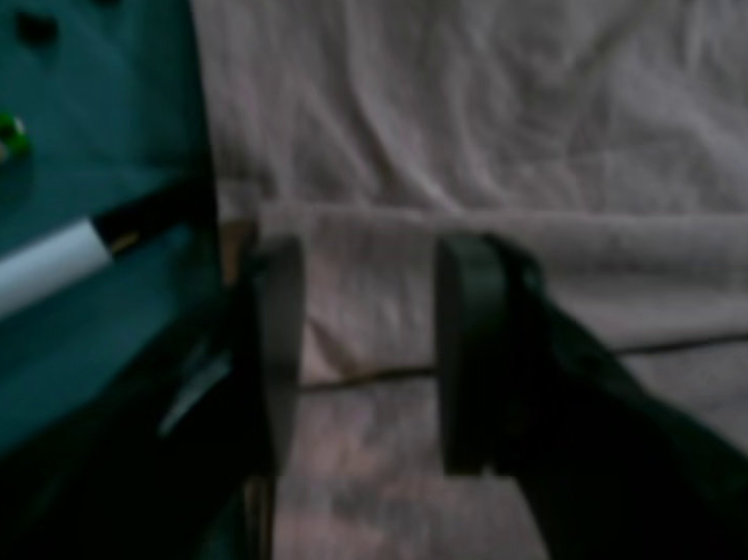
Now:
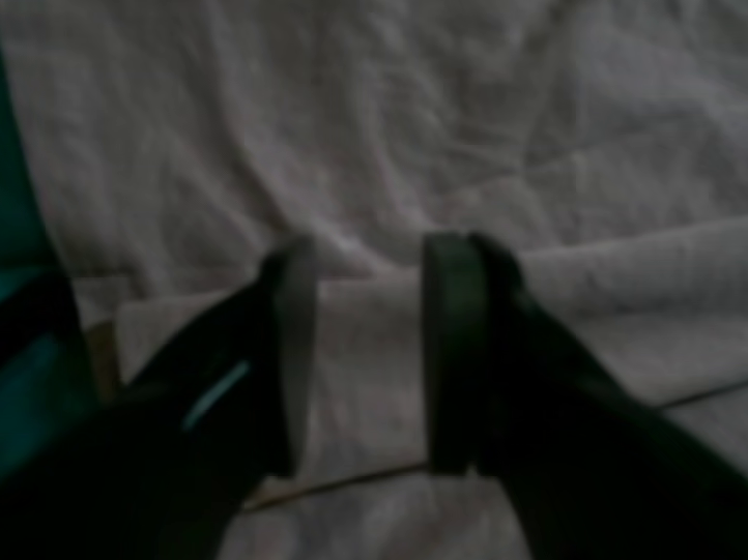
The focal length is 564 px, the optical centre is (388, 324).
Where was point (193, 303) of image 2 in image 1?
[309, 214]
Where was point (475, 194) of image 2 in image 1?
[529, 168]
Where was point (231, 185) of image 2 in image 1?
[348, 130]
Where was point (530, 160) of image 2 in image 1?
[572, 151]
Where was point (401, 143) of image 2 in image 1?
[479, 120]
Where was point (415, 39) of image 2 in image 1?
[497, 47]
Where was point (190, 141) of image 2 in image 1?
[319, 91]
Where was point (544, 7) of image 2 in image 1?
[591, 41]
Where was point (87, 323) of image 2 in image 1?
[223, 216]
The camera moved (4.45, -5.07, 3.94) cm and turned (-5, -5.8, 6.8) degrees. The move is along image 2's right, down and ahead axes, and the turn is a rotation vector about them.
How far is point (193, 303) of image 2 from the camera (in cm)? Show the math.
In image 1: (309, 214)
Lens distortion: small
With the camera's turn undone = (309, 214) rotated by (5, 5.8, -6.8) degrees = (350, 170)
Parallax in x = 350 - 193 = 157 px
Pixels from centre = 350 - 388 = -38 px
Depth = (focal length · move right - pixels from centre · move ahead) / parallax = (564 · 4.45 - (-38) · 3.94) / 157 = (2509.8 - (-149.72)) / 157 = 2659.52 / 157 = 16.9 cm
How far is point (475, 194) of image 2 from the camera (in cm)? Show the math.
In image 1: (529, 168)
Lens distortion: small
With the camera's turn undone = (529, 168) rotated by (5, 5.8, -6.8) degrees = (573, 88)
Parallax in y = 88 - 194 = -106 px
Pixels from centre = 88 - 324 = -236 px
Depth = (focal length · move down - pixels from centre · move ahead) / parallax = (564 · (-5.07) - (-236) · 3.94) / (-106) = (-2859.48 - (-929.84)) / (-106) = -1929.64 / (-106) = 18.2 cm
